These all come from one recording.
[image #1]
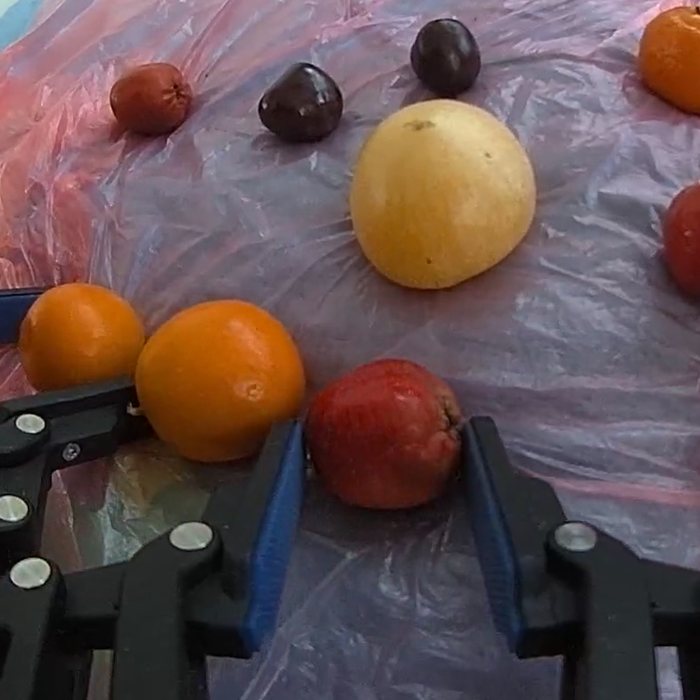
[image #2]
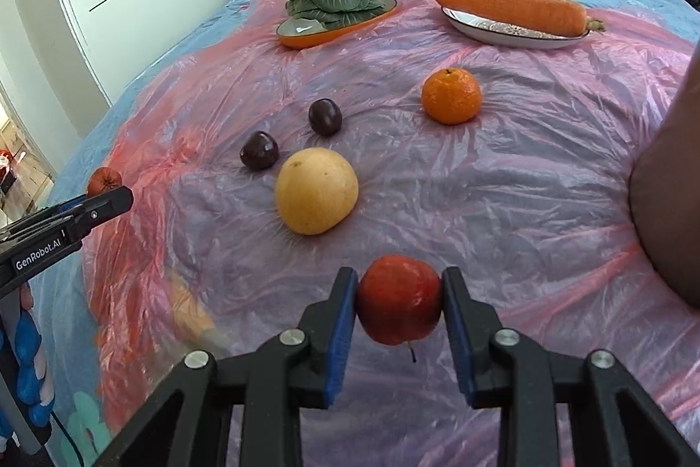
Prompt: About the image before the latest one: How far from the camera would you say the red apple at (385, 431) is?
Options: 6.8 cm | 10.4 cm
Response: 10.4 cm

